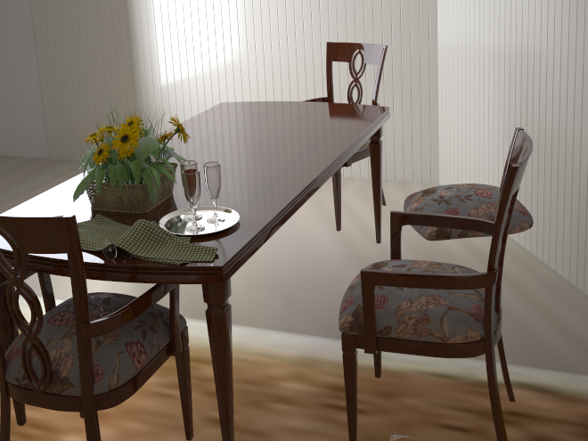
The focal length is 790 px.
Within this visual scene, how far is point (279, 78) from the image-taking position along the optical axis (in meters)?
4.69

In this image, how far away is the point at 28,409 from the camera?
2634 mm

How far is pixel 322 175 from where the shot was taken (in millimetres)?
2352

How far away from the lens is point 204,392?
2.68 metres

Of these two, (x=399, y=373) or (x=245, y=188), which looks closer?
(x=245, y=188)

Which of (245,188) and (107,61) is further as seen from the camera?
(107,61)

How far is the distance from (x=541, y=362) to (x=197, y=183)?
149 cm

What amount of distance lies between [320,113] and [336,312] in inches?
30.7

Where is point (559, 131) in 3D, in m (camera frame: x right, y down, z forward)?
(1.07, -0.36, 3.20)

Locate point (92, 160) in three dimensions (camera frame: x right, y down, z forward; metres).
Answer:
(-0.54, -0.16, 2.10)

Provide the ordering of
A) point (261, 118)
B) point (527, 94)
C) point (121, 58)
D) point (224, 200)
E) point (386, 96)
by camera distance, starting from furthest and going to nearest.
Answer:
point (121, 58), point (386, 96), point (527, 94), point (261, 118), point (224, 200)

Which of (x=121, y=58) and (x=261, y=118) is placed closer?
(x=261, y=118)

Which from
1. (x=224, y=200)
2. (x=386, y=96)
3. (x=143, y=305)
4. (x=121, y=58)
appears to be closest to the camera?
(x=143, y=305)

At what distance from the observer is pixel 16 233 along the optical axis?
156cm

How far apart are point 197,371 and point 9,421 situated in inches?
40.0

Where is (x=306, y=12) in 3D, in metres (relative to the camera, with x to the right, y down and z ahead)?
(0.08, -1.21, 4.48)

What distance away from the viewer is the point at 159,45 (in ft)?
16.0

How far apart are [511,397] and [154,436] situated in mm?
1051

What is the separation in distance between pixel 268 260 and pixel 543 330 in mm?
1251

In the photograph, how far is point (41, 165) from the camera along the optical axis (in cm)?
535

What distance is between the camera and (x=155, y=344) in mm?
1885

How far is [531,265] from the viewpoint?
3.49 metres

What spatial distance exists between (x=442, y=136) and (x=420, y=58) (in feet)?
1.50
